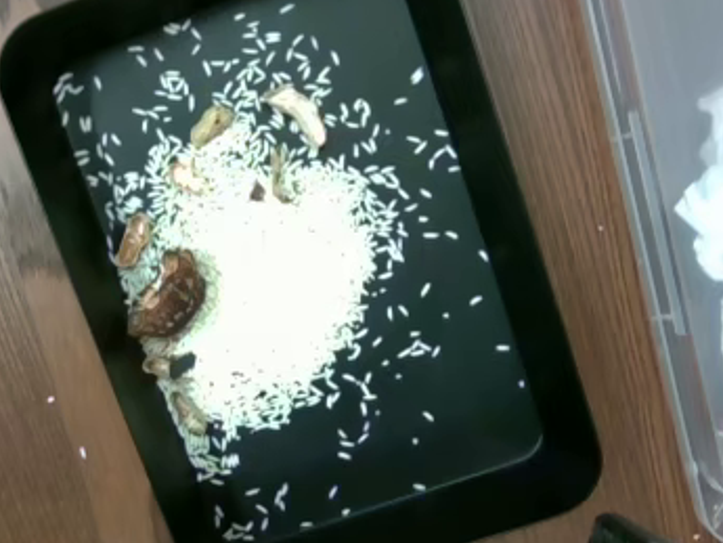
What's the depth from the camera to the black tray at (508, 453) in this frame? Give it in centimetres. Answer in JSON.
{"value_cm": 33.5}

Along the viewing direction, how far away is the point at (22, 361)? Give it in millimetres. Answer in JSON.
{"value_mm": 308}

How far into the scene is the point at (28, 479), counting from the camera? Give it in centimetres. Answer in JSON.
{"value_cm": 31.2}

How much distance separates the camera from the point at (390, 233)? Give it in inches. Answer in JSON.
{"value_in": 12.6}

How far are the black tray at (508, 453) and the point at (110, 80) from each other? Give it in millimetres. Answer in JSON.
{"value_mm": 256}

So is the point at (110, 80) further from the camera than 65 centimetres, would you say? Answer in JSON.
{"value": false}

